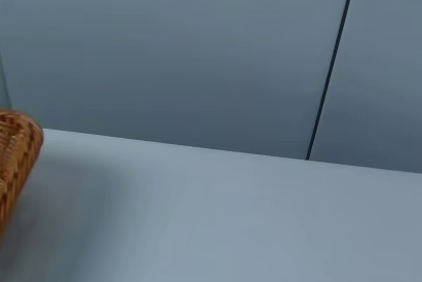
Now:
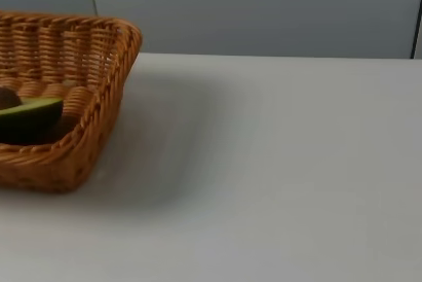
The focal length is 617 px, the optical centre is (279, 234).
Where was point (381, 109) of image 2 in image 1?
[273, 215]
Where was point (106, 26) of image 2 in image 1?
[6, 119]
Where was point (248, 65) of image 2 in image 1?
[152, 153]
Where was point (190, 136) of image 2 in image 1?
[87, 233]
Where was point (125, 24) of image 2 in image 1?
[27, 121]
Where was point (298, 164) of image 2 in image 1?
[190, 272]
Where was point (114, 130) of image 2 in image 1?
[10, 221]
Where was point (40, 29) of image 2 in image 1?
out of view
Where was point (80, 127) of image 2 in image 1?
out of view
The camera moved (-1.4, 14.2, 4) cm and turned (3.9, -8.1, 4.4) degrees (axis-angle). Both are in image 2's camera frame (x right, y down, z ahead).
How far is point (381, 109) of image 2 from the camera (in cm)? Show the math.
Match in image 1: (273, 215)
Lens distortion: small
Corrected for the turn = (273, 215) rotated by (-3.9, 8.1, -4.4) degrees = (361, 254)
Parallax in y = 254 - 109 = 145 px
Pixels from centre = 254 - 234 = 20 px
Depth = (focal length * move down - pixels from centre * move ahead) / parallax = (617 * 14.2 - 20 * 4) / 145 = (8761.4 - 80) / 145 = 8681.4 / 145 = 59.9 cm
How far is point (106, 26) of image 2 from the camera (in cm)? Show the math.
Match in image 1: (6, 119)
Lens distortion: small
Corrected for the turn = (6, 119) rotated by (-3.9, 8.1, -4.4) degrees = (101, 183)
Parallax in y = 183 - 26 = 157 px
Pixels from centre = 183 - 234 = -51 px
Depth = (focal length * move down - pixels from centre * move ahead) / parallax = (617 * 14.2 - (-51) * 4) / 157 = (8761.4 - (-204)) / 157 = 8965.4 / 157 = 57.1 cm
